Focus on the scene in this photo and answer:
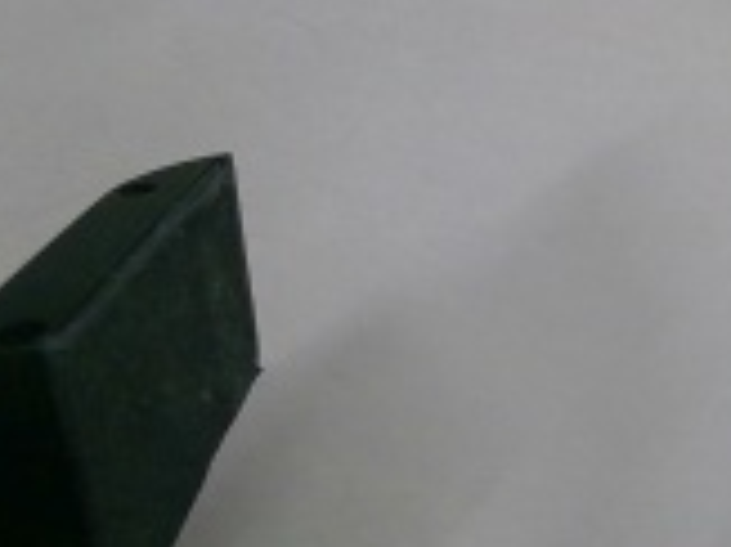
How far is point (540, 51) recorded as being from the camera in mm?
164

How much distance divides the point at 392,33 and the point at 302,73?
1.7 centimetres

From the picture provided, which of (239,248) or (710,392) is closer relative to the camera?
(239,248)

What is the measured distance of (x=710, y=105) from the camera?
16.5 cm

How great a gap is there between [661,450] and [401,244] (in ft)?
0.158

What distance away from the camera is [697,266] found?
0.151 metres

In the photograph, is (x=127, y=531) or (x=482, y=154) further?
(x=482, y=154)

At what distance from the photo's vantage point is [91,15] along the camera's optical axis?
15.2 centimetres

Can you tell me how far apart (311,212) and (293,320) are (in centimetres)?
1.7

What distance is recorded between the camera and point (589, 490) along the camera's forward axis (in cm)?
13.3

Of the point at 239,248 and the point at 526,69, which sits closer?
the point at 239,248

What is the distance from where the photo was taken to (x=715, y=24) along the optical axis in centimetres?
17.4

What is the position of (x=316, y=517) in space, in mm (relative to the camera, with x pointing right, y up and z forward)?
(-6, -31, 126)

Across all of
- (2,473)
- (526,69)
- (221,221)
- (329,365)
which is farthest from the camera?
(526,69)

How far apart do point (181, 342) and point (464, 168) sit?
7.1cm

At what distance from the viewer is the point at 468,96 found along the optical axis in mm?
158

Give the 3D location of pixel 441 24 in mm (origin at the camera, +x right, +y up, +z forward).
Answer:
(13, 42, 163)

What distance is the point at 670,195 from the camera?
0.156m

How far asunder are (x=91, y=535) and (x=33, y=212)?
6.9 centimetres

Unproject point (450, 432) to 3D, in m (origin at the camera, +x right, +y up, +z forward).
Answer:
(0.012, -0.022, 0.133)

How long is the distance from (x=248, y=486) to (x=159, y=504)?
0.038 m

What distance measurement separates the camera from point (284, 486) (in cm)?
12.7

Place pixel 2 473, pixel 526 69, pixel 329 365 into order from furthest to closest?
pixel 526 69 > pixel 329 365 > pixel 2 473
